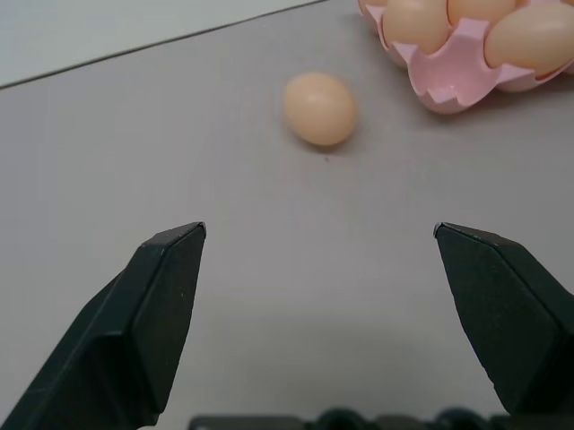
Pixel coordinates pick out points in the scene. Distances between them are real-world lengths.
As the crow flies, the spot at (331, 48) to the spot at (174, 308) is twenty-four centimetres.
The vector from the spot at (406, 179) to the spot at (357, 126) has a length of five centimetres.
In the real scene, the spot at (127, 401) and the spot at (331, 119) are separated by seventeen centimetres, point to point.
